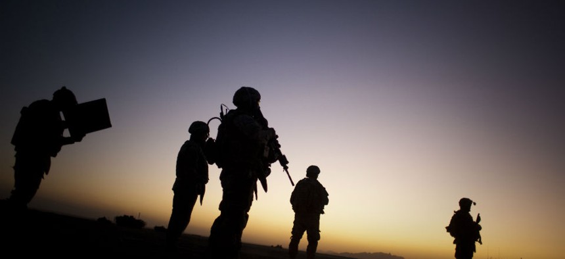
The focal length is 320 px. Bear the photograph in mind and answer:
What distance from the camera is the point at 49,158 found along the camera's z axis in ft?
15.7

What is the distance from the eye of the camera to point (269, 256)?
25.1ft

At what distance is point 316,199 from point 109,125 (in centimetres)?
577

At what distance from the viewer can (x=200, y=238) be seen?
1348 cm

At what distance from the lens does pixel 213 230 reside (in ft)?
12.8

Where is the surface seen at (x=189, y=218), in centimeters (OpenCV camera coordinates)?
(-168, 161, 573)

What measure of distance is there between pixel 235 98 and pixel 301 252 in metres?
13.5

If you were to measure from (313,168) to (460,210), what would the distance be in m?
4.56

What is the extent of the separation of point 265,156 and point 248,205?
2.29ft

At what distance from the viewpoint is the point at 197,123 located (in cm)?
648

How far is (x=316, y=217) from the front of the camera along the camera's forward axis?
8.93 m

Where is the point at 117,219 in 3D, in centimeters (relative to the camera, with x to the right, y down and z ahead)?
(-622, 340, 1191)

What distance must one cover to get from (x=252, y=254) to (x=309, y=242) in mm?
1815

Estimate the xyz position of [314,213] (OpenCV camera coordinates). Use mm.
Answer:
(901, 2370, 8953)

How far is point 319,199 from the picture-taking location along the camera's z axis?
9.04 meters

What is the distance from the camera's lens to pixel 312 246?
8.51 metres

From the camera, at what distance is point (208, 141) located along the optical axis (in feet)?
14.9

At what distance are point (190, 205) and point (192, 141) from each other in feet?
4.13
